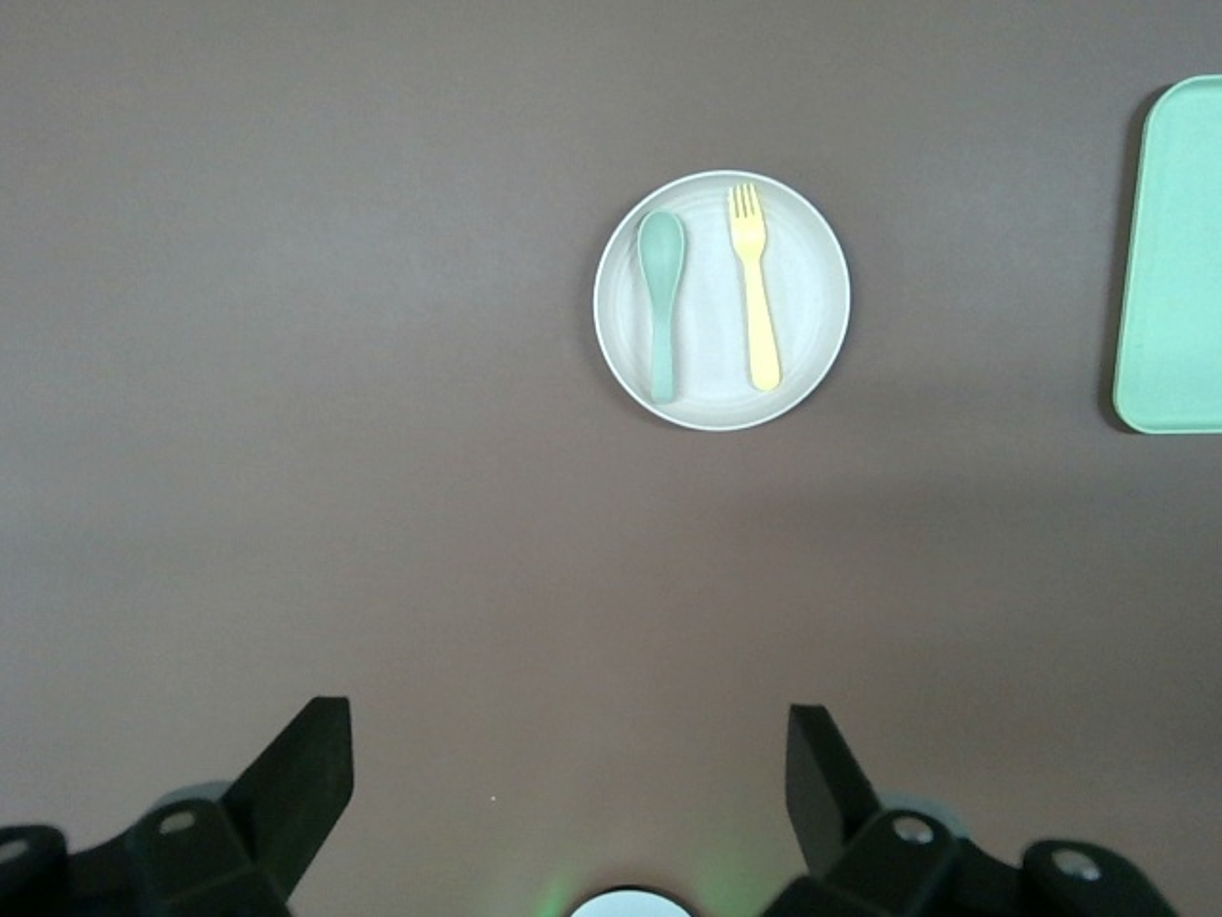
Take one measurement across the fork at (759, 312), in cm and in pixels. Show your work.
Real span ≈ 16.2 cm
Edges: (741, 184), (770, 388)
Span in the image = √((770 - 741)² + (388 - 184)²) = 206 px
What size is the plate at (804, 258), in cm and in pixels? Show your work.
Real span ≈ 20.3 cm
Edges: (721, 170), (721, 430)
Span in the image = 430 - 170 = 260 px
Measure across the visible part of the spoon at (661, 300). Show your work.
Real span ≈ 15.0 cm
Edges: (661, 211), (661, 402)
Span in the image = 402 - 211 = 191 px
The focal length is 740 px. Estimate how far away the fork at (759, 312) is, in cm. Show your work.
Distance = focal length · real span / span in the image = 740 · 16.2 / 206 = 58.2 cm
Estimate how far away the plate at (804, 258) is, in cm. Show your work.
Distance = focal length · real span / span in the image = 740 · 20.3 / 260 = 57.8 cm
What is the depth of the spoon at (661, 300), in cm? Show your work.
Distance = focal length · real span / span in the image = 740 · 15.0 / 191 = 58.1 cm
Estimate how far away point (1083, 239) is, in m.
0.574
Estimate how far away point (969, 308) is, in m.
0.589
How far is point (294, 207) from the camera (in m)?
0.599
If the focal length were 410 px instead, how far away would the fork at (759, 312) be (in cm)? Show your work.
Distance = focal length · real span / span in the image = 410 · 16.2 / 206 = 32.2 cm
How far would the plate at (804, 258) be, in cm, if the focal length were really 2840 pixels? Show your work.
Distance = focal length · real span / span in the image = 2840 · 20.3 / 260 = 221.7 cm
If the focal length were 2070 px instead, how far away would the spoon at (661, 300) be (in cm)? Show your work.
Distance = focal length · real span / span in the image = 2070 · 15.0 / 191 = 162.6 cm
